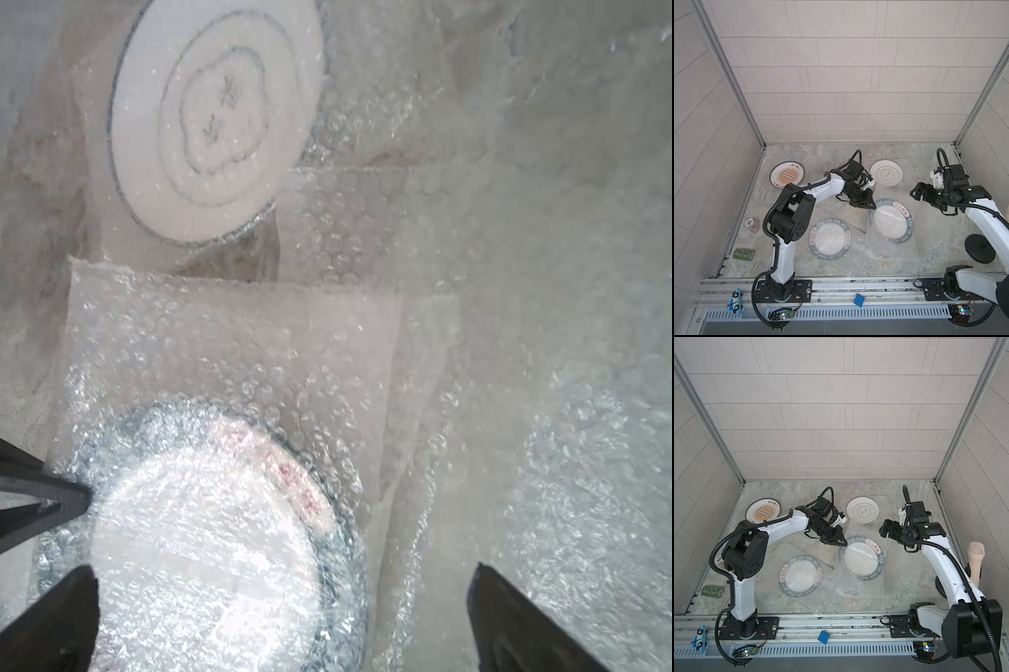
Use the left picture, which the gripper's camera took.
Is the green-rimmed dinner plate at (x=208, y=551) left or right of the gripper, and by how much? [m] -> Something like 0.05 metres left.
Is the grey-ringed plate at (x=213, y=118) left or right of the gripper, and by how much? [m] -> Something like 0.05 metres left.
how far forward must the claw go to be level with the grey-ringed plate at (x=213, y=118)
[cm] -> Roughly 26 centimetres ahead of the tips.
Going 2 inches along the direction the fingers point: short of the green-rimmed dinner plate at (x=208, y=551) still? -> Yes
